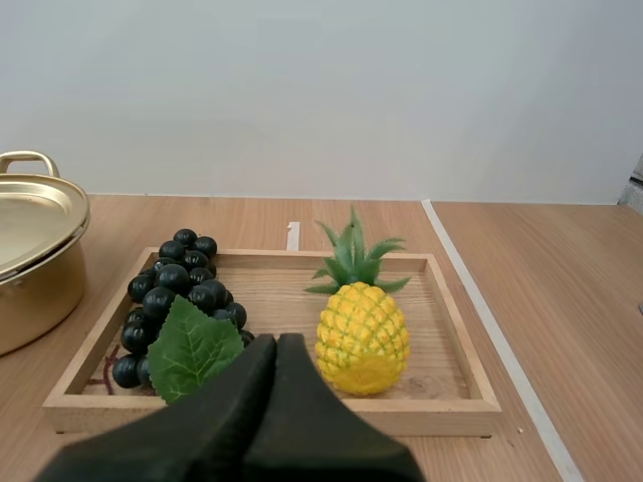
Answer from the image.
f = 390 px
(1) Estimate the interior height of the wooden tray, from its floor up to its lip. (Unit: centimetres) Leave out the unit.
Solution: 1.6
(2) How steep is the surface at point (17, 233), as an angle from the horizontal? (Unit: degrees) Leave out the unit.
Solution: 10
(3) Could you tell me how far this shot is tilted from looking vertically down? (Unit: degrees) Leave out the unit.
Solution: 57
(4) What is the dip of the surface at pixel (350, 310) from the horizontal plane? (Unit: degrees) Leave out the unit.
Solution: 23
